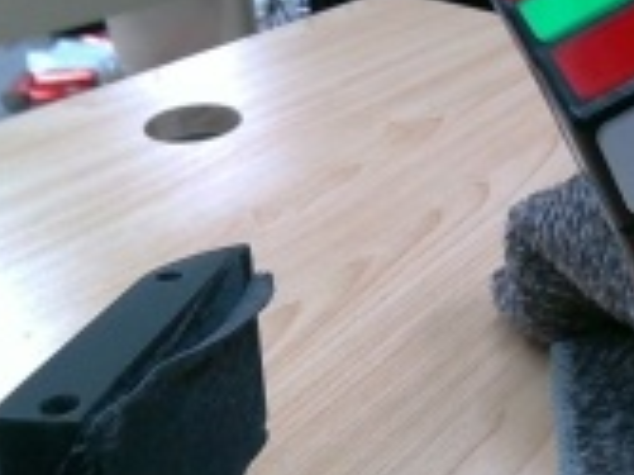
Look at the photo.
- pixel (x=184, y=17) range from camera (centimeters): 200.2
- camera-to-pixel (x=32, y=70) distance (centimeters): 224.9
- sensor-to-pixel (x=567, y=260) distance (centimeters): 23.1
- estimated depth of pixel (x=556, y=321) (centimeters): 26.0
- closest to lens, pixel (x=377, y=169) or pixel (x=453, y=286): pixel (x=453, y=286)
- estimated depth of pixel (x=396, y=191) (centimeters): 37.5
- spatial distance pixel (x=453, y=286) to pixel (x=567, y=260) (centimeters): 7.9
